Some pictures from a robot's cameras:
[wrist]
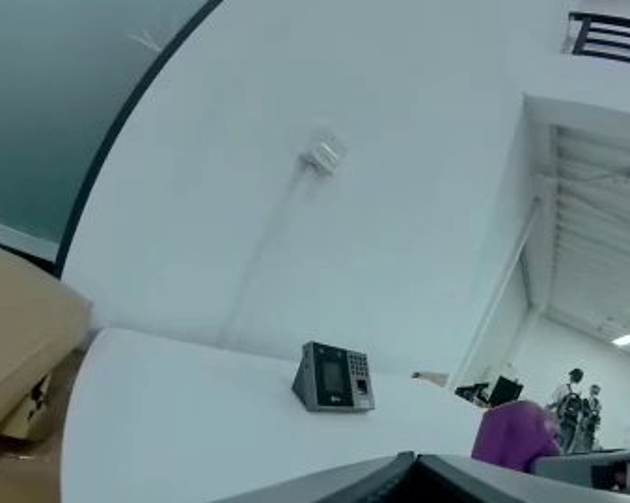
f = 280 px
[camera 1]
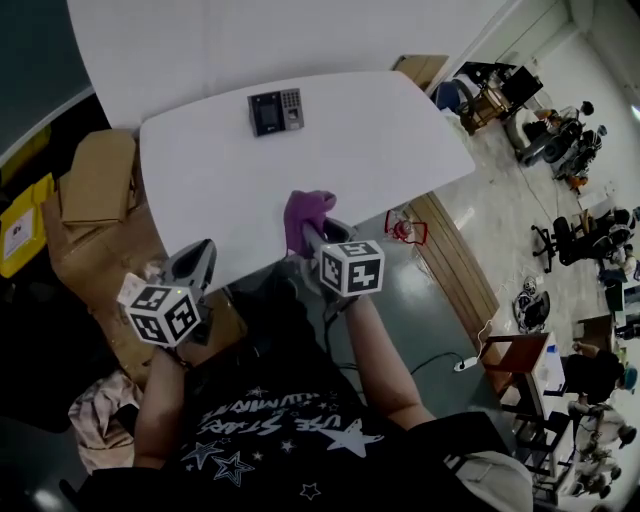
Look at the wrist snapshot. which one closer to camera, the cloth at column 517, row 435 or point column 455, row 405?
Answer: cloth at column 517, row 435
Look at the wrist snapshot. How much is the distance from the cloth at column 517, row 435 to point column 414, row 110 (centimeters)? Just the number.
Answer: 93.8
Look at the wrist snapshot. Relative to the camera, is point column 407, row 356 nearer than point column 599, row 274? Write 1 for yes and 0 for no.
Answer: 1
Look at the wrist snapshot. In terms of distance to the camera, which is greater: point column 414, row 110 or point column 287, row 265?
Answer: point column 414, row 110
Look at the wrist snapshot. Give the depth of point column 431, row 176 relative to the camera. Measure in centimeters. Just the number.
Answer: 100.6
